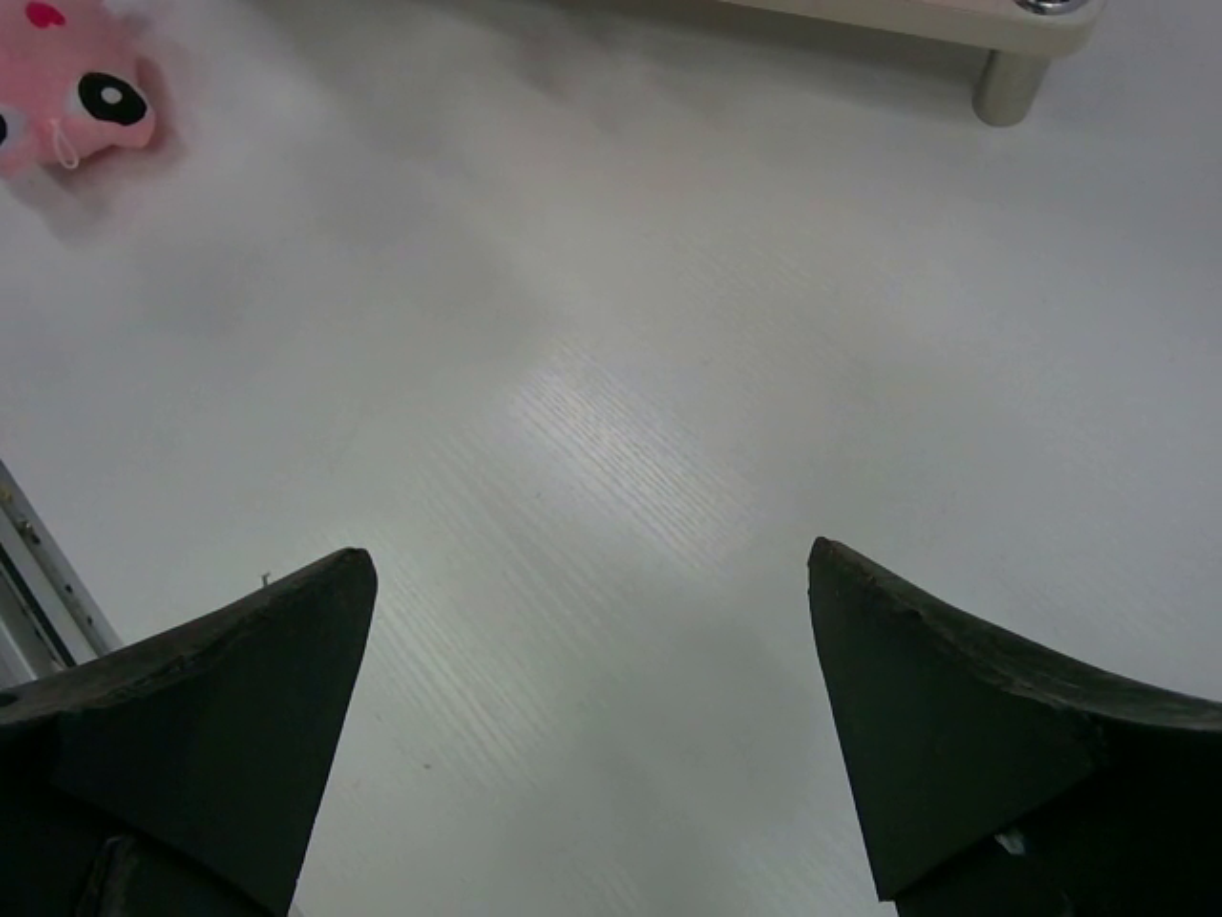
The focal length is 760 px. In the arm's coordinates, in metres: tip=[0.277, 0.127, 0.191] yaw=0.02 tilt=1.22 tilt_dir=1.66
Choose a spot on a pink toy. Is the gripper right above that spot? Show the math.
Pink toy: pixel (73, 104)
Spot straight below the gripper: (681, 647)
Offset right in the image ≈ -0.306 m
Offset up in the image ≈ 0.284 m
Image right, in the arm's axes = (cos(yaw), sin(yaw)) = (cos(0.02), sin(0.02)) = (1.000, 0.020)
Image up, in the arm's axes = (-sin(yaw), cos(yaw)) = (-0.020, 1.000)
Move = offset right × image right + offset up × image up = -0.306 × (1.000, 0.020) + 0.284 × (-0.020, 1.000) = (-0.312, 0.278) m
New position = tip + move = (0.277, 0.127) + (-0.312, 0.278) = (-0.035, 0.405) m
Length of the move = √((-0.312)² + 0.278²) = 0.418 m
Lined up (within 0.02 m)? 0.418 ≥ 0.02, so no
